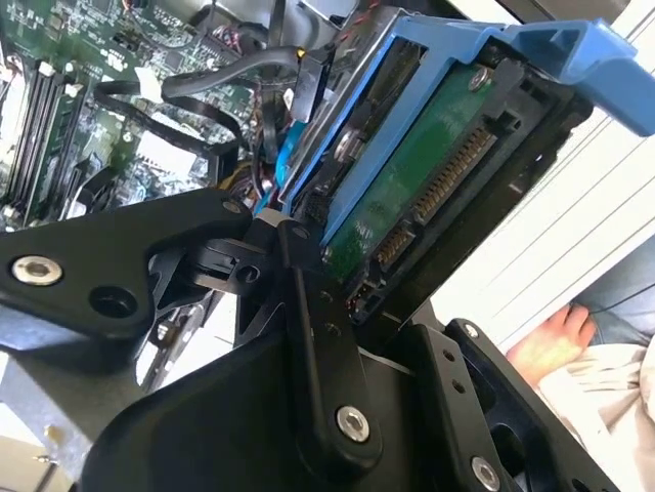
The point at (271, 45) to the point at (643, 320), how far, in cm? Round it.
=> 76 centimetres
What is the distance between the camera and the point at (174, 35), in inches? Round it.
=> 12 inches
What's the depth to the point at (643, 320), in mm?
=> 674 millimetres
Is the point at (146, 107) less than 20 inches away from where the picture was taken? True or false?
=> True
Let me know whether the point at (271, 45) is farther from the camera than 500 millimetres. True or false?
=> False
